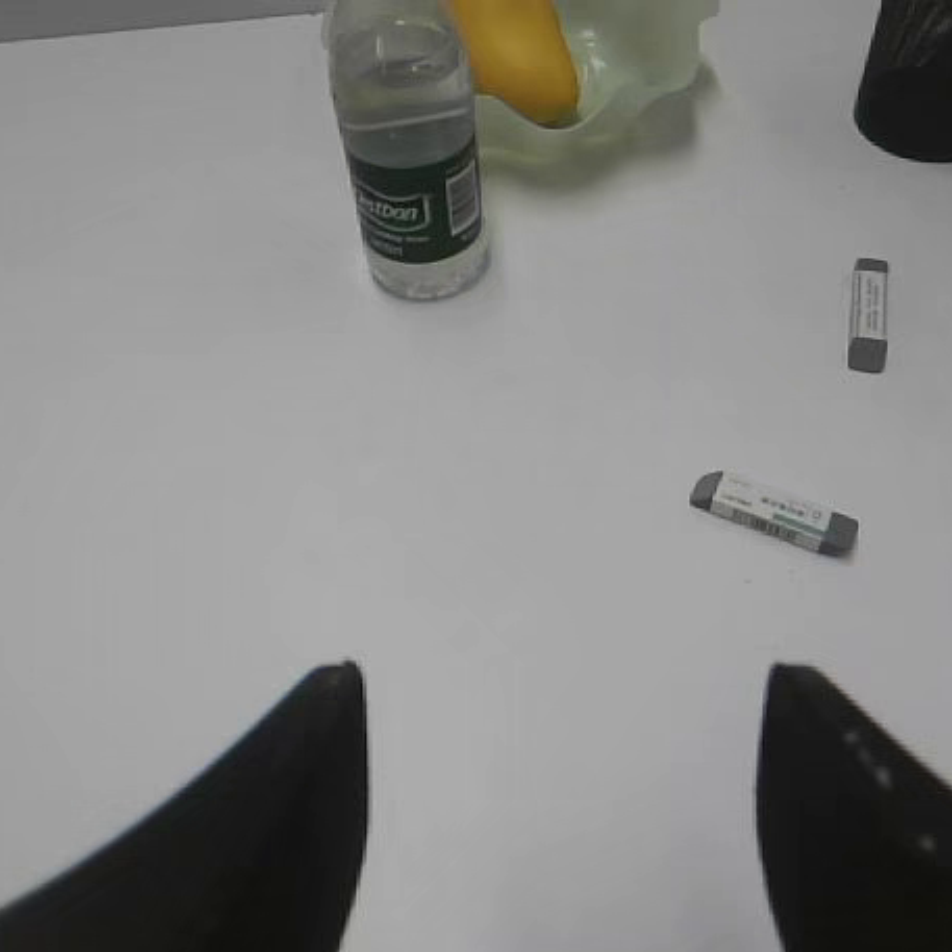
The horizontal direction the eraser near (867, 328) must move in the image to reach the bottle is left.
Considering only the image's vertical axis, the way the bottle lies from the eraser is up.
